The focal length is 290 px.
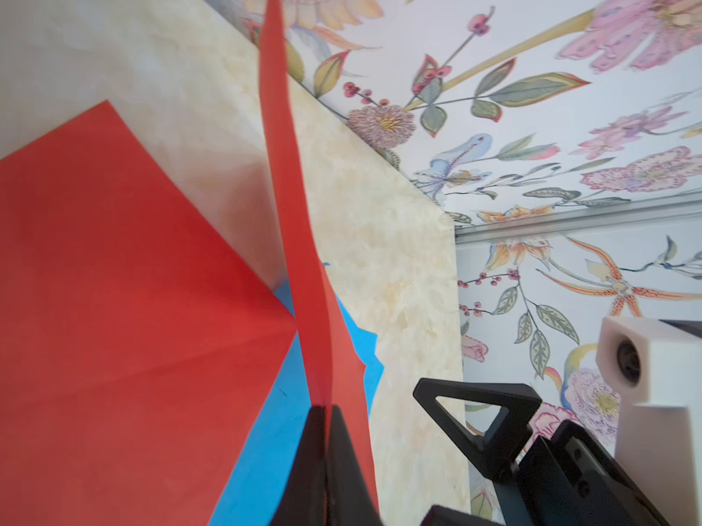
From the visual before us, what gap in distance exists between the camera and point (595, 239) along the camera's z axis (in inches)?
24.92

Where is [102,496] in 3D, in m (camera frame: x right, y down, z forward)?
(-0.120, 0.105, 0.134)

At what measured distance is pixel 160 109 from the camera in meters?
0.171

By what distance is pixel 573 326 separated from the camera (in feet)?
2.076

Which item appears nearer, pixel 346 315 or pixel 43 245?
pixel 43 245

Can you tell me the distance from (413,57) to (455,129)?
0.410 ft

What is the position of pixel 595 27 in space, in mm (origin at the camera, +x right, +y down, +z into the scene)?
(189, -172, 242)

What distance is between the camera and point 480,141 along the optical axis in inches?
15.47

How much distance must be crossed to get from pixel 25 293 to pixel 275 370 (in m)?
0.153

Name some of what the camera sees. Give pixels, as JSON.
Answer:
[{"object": "raised red paper", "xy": [288, 182]}]

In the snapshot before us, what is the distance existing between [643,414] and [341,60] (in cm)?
29.6

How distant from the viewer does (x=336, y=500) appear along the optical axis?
0.201 feet

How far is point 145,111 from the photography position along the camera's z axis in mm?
164

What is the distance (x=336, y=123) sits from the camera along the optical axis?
332 millimetres

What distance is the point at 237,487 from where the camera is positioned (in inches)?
7.64

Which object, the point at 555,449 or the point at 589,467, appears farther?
the point at 555,449

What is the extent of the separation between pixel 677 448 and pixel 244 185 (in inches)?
10.15

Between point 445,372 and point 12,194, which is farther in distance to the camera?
point 445,372
